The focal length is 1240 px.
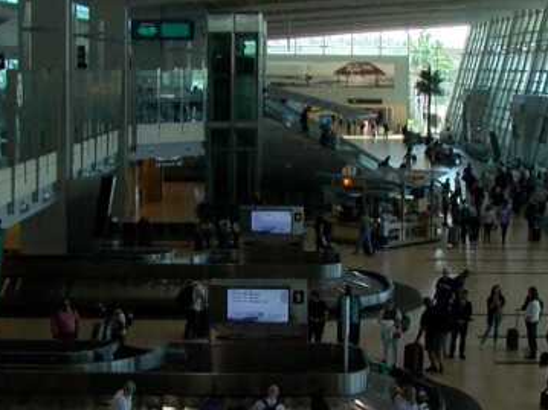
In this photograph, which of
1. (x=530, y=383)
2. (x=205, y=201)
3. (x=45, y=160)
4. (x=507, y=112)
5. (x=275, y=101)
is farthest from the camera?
(x=507, y=112)

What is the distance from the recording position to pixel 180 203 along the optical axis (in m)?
47.8

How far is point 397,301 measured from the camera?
24.0m

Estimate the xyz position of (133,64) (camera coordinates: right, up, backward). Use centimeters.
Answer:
(-502, 505, -4582)

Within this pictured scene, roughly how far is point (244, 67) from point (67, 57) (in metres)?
18.3

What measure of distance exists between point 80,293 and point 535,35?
1728 inches

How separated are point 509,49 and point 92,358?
185 ft

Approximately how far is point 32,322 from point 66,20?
704 centimetres

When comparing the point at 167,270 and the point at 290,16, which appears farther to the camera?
the point at 290,16

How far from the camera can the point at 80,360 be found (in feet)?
53.3

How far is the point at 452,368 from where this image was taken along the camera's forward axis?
18.3 metres

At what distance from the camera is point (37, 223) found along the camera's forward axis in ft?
86.0

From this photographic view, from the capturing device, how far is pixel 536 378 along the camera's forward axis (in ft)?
57.9

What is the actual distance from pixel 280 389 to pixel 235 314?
11.4 feet

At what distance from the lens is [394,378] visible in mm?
16409

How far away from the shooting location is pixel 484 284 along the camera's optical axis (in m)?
25.7

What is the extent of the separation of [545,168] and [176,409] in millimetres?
37987

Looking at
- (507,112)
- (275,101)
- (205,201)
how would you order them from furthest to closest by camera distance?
(507,112) → (275,101) → (205,201)

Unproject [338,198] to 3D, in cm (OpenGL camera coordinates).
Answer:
(210, 20, -4057)

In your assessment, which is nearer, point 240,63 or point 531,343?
point 531,343

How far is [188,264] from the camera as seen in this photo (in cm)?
2392

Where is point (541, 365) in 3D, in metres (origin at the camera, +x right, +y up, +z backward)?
(3.62, -2.18, -16.57)

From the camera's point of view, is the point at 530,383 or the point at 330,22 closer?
the point at 530,383
